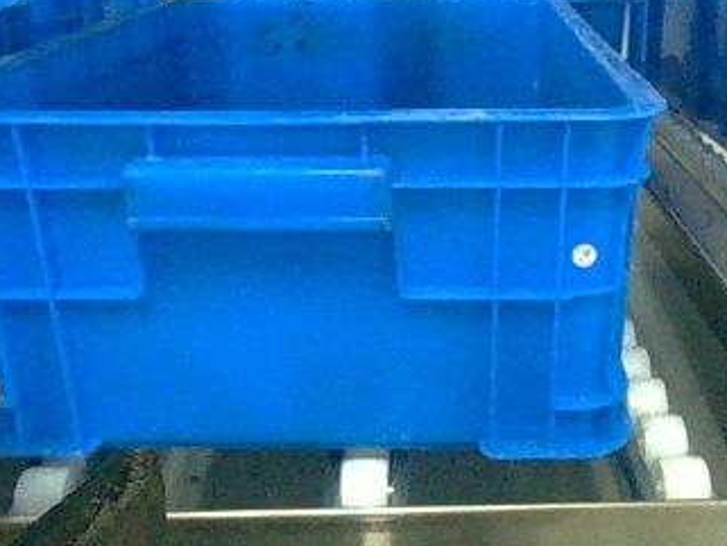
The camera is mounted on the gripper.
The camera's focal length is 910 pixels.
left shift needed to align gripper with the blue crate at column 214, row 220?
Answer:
yes
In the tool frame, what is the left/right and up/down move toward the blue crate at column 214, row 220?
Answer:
It's 0.103m to the left and 0.088m down.
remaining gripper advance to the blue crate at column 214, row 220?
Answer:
Roughly 0.241m ahead of the tips.
